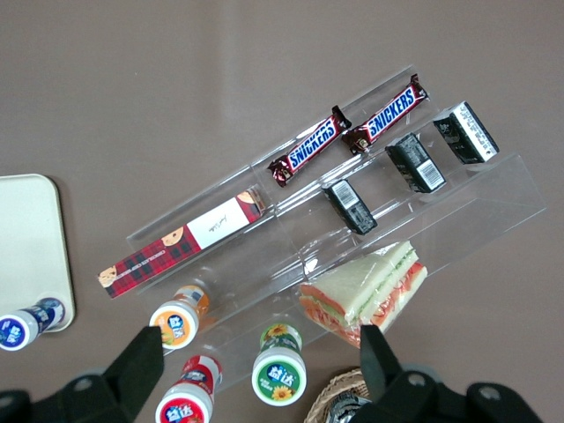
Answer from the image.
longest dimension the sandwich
5.6 in

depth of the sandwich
12.7 in

